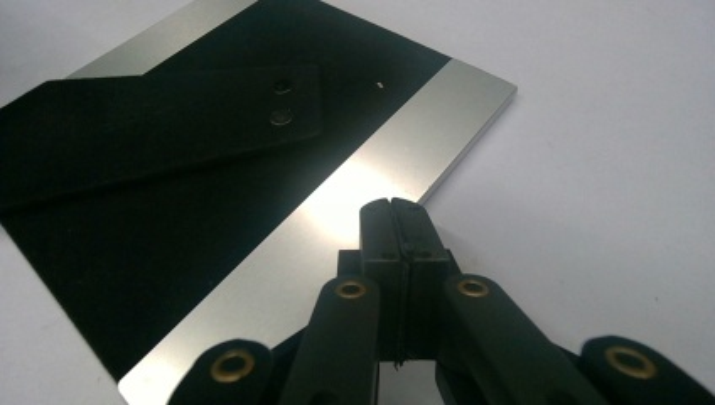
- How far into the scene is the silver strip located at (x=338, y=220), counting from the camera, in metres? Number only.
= 0.119
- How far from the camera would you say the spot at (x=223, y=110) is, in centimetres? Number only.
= 14.5
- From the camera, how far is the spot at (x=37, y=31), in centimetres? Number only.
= 19.1
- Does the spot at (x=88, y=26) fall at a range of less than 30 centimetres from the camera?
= yes
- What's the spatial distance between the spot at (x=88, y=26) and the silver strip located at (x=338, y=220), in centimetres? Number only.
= 18.2
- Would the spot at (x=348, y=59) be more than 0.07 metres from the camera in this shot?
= yes
